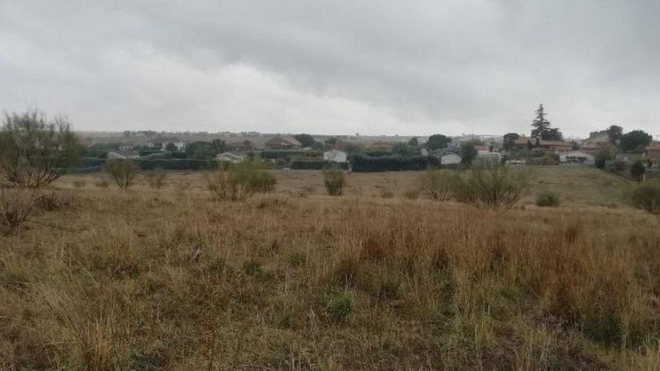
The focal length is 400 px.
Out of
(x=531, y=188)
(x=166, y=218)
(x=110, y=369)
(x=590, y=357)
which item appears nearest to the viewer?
(x=110, y=369)

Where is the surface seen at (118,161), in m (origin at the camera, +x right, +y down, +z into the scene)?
(-12.32, -1.38, 22.89)

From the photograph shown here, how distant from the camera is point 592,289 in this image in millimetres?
3528

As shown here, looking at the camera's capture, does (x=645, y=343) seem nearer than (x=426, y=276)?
Yes

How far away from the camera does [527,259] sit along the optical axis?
4.28m

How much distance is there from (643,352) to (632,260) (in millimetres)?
2185

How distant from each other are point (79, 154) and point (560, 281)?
1890 cm

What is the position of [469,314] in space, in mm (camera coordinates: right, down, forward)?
(1129, 1051, 3256)

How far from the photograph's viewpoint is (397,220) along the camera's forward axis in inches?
217

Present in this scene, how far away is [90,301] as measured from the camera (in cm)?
294

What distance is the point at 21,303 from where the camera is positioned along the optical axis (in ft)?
9.91

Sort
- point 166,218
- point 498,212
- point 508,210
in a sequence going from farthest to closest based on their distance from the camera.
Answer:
point 508,210, point 498,212, point 166,218

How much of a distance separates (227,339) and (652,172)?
10.1 meters

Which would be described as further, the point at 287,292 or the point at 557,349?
the point at 287,292

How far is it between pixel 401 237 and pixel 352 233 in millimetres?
628

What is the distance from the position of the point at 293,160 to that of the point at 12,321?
2101 cm

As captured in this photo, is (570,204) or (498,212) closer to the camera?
(498,212)

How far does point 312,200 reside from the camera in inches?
558

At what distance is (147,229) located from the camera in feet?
19.6

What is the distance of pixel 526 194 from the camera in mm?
18646

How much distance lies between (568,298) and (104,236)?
5.23 m

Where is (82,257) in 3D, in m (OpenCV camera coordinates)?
(-2.65, 0.77, 4.21)

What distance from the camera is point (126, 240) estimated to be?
186 inches
